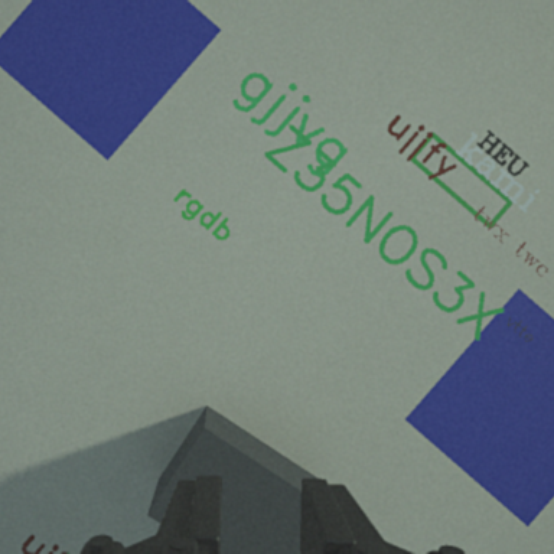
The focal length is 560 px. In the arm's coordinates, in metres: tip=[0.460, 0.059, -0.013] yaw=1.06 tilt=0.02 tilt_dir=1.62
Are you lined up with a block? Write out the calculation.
Block: at (247, 486)
Spot straight below the gripper: (252, 467)
Offset right in the picture ≈ -0.002 m
Offset up in the picture ≈ -0.007 m
Picture right, in the arm's axes = (cos(yaw), sin(yaw)) = (cos(1.06), sin(1.06)) = (0.489, 0.872)
Picture up, in the arm's axes = (-sin(yaw), cos(yaw)) = (-0.872, 0.489)
Move = offset right * picture right + offset up * picture up = -0.002 * (0.489, 0.872) + (-0.007) * (-0.872, 0.489) = (0.005, -0.005) m
Goal = tip + move = (0.460, 0.059) + (0.005, -0.005) = (0.465, 0.054) m
Length of the move = sqrt(0.005^2 + (-0.005)^2) = 0.007 m
Lined up (within 0.02 m)? 0.007 < 0.02, so yes
